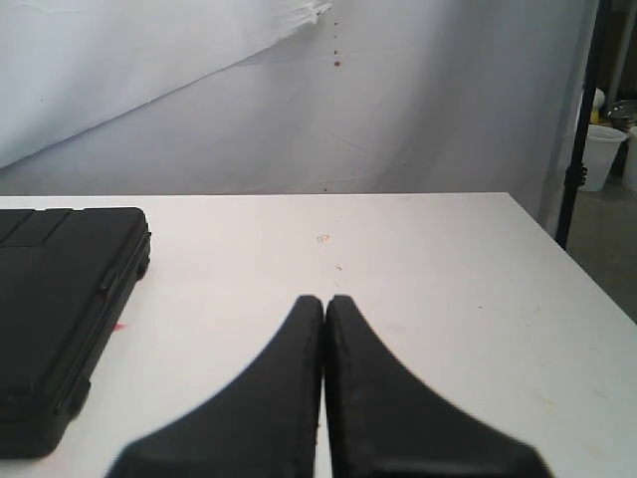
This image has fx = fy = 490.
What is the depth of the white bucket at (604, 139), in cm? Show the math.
Physical span ≈ 36.0 cm
Opposite edges: (596, 190), (608, 127)
Apparent span = √((608 - 596)² + (190 - 127)²) = 64 px
Depth = focal length × physical span / apparent span = 490 × 36.0 / 64 = 275.6 cm
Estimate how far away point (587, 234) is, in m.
2.22
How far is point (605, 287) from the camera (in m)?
1.85
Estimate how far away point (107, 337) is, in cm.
41.7
